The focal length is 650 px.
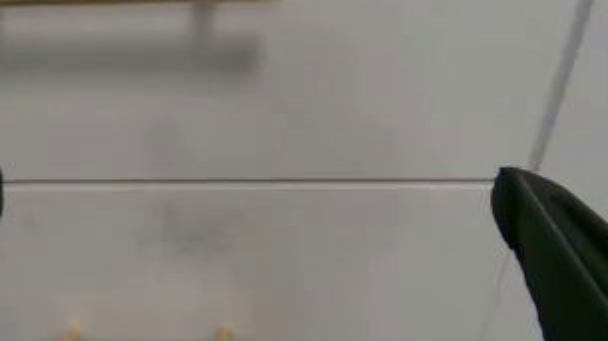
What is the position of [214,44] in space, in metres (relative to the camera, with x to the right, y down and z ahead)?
(-0.039, -0.054, 0.280)

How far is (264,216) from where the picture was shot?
0.341 meters

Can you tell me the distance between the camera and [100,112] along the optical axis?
293 millimetres

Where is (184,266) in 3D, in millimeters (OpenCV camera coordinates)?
(-68, 54, 359)

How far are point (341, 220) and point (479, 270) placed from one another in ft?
0.295

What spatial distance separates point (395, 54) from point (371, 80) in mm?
15

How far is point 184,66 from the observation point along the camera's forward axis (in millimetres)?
284

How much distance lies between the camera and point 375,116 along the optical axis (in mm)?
311

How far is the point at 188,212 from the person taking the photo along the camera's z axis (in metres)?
0.334

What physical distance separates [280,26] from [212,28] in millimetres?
28

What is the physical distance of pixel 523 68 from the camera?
0.303 m

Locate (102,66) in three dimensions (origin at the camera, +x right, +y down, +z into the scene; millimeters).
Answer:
(-89, -46, 279)

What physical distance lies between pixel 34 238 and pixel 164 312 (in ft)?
0.296

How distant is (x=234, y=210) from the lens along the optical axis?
0.337 m

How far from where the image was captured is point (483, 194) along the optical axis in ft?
1.139

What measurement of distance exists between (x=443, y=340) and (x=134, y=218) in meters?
0.209

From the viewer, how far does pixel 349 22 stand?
0.280 meters

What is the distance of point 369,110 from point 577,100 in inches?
3.66

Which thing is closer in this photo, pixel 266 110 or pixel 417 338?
pixel 266 110
